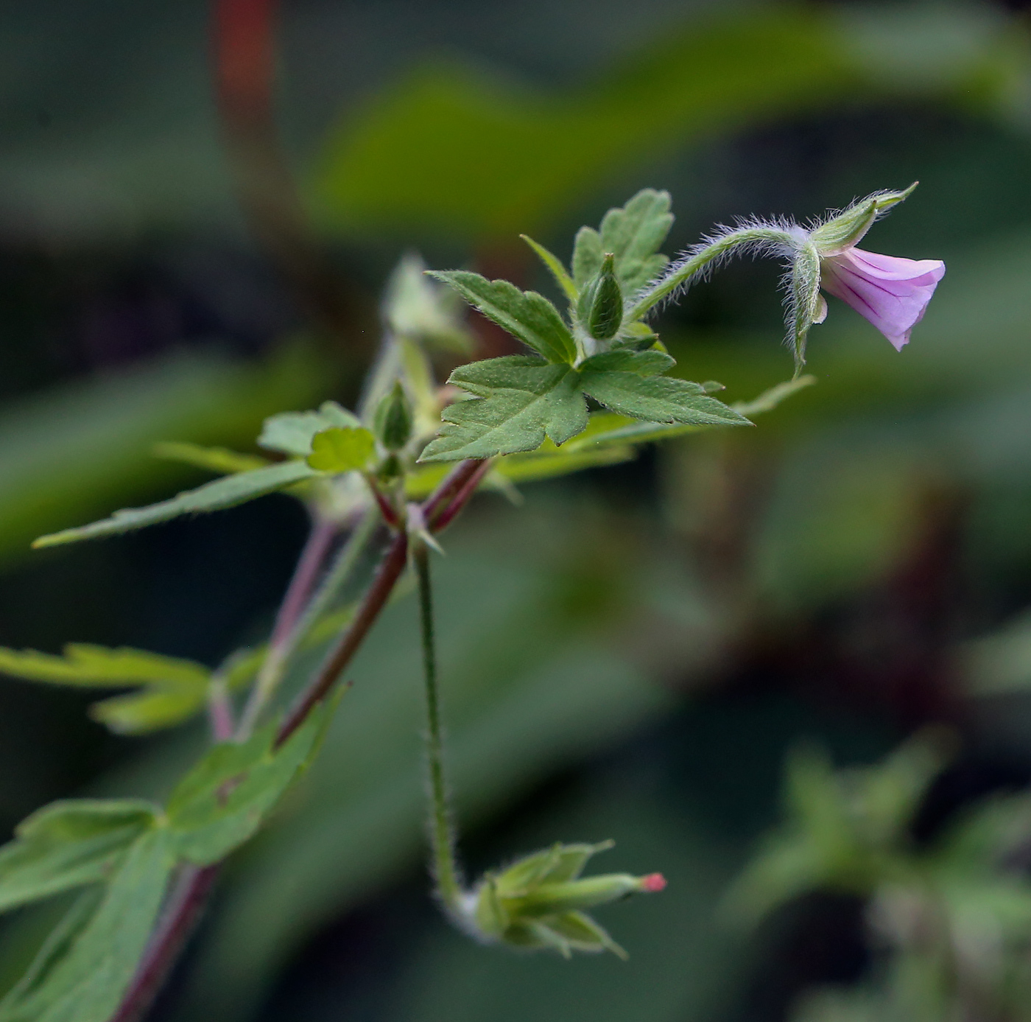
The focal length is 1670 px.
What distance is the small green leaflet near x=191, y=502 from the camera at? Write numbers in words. One hundred thirty-four millimetres.
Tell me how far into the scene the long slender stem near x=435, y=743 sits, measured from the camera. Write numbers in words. One hundred thirty-nine millimetres.
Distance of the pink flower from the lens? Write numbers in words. One hundred twenty-eight millimetres.
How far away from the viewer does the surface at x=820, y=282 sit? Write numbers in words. One hundred twenty-nine millimetres.
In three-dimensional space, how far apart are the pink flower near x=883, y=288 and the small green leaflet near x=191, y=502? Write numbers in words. Fifty-seven millimetres.
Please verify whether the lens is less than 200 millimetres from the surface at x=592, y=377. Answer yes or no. Yes.
